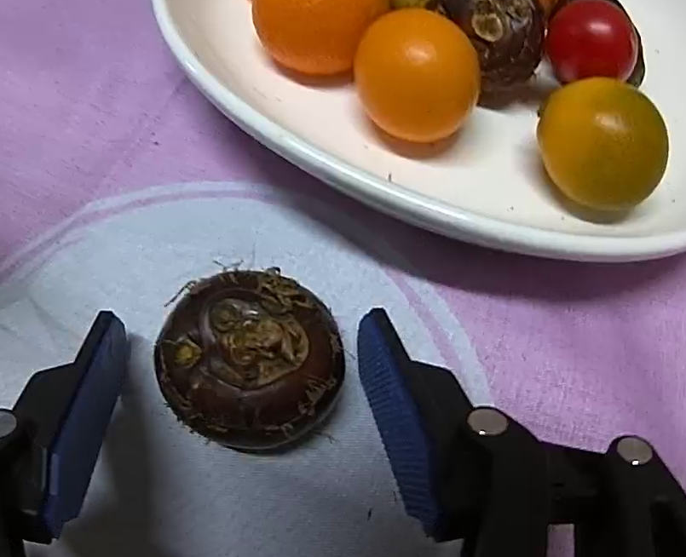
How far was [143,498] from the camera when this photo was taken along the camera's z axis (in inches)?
4.22

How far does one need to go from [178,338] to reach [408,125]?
0.083m

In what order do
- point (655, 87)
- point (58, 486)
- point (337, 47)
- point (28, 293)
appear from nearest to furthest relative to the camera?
point (58, 486), point (28, 293), point (337, 47), point (655, 87)

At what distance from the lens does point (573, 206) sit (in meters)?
0.147

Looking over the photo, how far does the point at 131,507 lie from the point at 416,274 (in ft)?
0.302

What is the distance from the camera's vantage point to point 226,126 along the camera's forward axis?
0.530ft

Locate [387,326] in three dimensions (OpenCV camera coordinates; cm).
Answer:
(1.0, 1.1, 11.6)

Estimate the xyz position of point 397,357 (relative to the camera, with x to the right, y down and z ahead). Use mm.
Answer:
(11, 16, 106)

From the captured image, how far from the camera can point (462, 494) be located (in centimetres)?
7.3

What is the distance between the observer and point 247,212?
147 millimetres

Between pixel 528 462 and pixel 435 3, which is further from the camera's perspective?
pixel 435 3

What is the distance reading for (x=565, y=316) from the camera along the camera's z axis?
13.7cm

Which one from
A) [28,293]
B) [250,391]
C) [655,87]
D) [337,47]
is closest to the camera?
[250,391]

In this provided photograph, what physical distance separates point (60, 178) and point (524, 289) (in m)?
0.145

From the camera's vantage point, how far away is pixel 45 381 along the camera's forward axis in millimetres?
83

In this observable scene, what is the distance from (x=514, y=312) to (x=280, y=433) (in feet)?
0.228

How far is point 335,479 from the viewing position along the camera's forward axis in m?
0.114

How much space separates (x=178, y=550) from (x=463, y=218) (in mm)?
95

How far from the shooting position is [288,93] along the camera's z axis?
0.161m

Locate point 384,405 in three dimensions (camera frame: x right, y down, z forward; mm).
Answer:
(9, 26, 106)

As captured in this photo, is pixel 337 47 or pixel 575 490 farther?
pixel 337 47

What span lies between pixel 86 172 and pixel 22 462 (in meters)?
0.110

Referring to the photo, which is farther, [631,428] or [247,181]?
[247,181]
